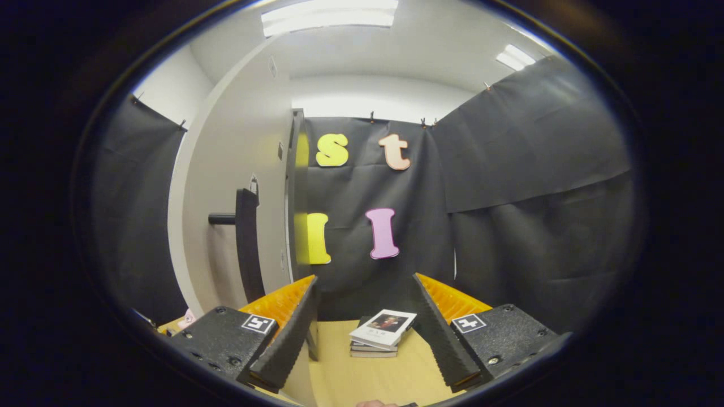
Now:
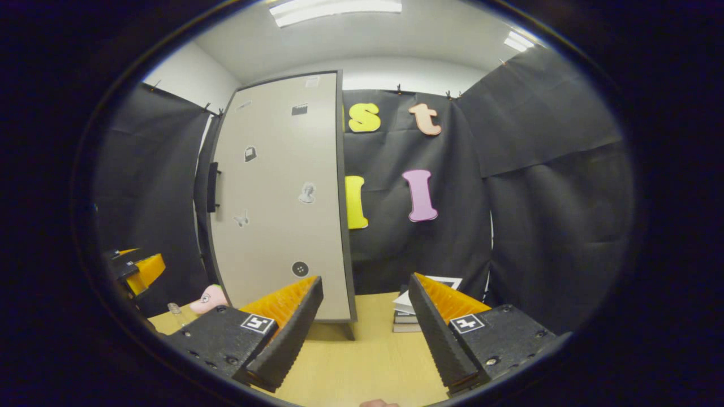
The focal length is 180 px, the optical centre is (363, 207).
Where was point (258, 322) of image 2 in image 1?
on the gripper
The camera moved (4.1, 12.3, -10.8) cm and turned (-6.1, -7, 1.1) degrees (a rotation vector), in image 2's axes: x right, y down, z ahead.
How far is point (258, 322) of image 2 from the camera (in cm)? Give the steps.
In image 1: it moves with the camera, so can't triangulate
Depth by eye: about 6.2 cm
